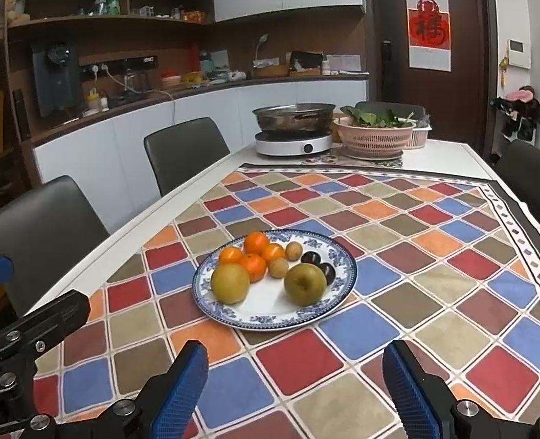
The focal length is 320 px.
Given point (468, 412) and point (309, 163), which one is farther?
point (309, 163)

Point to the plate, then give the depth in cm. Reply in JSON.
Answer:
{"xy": [341, 288], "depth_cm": 36.7}

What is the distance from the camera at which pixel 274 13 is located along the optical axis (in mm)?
1844

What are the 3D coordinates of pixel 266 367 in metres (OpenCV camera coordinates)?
(-0.005, 0.145, 0.288)

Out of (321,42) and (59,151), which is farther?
(321,42)

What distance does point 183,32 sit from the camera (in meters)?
2.027

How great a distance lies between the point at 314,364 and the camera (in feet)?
0.928

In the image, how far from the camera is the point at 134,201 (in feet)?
4.294

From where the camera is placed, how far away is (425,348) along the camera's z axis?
0.911ft

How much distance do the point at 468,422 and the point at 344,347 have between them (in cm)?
25.3

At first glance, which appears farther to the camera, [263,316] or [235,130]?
[235,130]

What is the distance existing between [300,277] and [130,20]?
1759 millimetres

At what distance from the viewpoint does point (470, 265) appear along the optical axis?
0.393m

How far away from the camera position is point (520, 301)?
0.307m

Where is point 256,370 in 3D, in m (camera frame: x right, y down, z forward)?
(-0.015, 0.148, 0.285)

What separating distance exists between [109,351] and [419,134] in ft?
3.512

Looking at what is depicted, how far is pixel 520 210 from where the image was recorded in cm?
53.3

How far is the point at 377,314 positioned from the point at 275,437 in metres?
0.183
